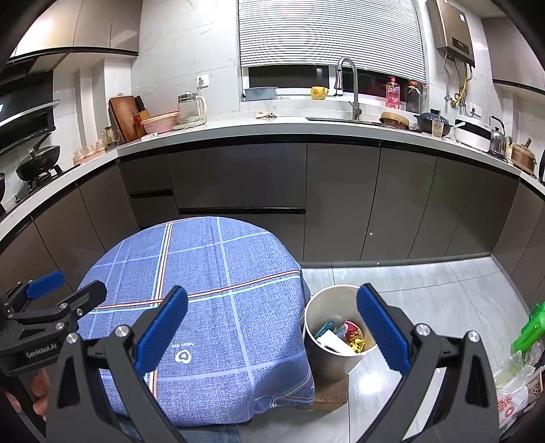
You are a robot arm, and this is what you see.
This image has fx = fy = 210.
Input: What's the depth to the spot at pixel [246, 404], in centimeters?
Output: Roughly 21.3 centimeters from the viewpoint.
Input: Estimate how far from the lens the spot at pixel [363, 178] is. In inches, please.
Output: I'd estimate 34.5 inches.
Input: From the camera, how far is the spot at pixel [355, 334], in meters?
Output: 0.490 meters from the camera.
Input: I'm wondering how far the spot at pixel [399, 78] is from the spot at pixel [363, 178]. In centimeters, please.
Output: Straight line: 104.9 centimeters.
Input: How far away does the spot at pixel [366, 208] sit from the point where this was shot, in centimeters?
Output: Estimated at 95.6 centimeters.
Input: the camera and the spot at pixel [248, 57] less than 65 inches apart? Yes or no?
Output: Yes.
